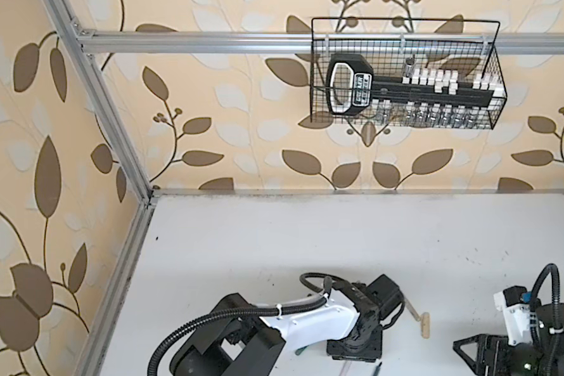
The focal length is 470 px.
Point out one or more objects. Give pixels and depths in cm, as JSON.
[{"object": "black socket tool set", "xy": [418, 97], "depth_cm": 85.8}]
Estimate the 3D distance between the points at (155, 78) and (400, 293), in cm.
70.5
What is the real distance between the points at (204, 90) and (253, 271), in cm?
41.7
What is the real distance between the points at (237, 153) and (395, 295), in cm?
60.0
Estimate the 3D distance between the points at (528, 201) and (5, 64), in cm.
117.6
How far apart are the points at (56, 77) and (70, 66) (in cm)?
7.4
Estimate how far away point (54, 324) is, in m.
0.89
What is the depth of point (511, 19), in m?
0.91
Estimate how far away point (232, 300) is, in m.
0.54
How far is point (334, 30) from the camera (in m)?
0.92
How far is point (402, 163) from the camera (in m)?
1.20
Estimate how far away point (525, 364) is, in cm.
68.5
